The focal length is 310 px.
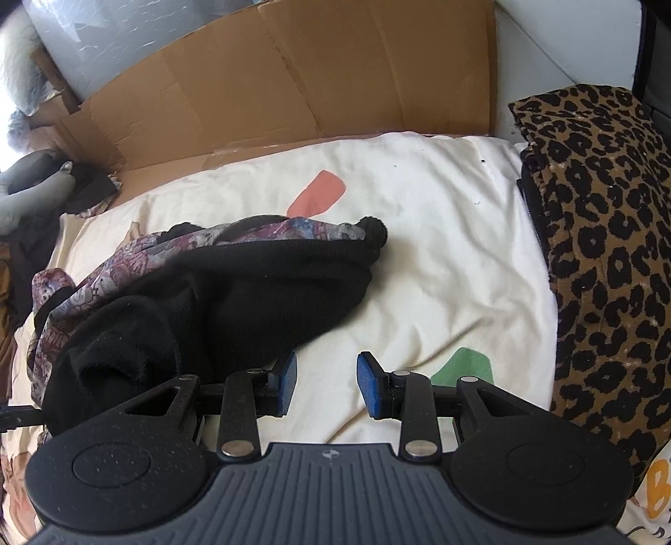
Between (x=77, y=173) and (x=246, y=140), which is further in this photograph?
(x=77, y=173)

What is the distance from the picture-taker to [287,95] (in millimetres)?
355

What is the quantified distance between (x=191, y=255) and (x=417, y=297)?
0.582 feet

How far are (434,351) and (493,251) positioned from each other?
0.337 feet

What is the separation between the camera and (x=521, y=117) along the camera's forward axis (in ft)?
0.688

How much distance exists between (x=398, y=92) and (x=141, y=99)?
1.487 feet

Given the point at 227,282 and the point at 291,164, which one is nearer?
the point at 227,282

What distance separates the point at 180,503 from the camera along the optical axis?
0.038 meters

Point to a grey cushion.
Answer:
[29, 197]

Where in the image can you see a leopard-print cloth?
(604,251)

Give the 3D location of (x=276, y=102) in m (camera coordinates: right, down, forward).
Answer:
(-0.078, -0.248, 0.371)

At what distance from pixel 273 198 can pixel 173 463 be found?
33.1 cm

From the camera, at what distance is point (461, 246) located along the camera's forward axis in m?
0.245

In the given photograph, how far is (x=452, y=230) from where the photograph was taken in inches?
10.01

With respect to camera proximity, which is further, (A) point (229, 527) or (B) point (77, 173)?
(B) point (77, 173)

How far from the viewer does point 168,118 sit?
44.3cm

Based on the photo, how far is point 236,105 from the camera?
391mm

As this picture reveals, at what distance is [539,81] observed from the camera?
9.33 inches

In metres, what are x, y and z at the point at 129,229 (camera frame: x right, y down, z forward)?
(-0.318, -0.080, 0.400)
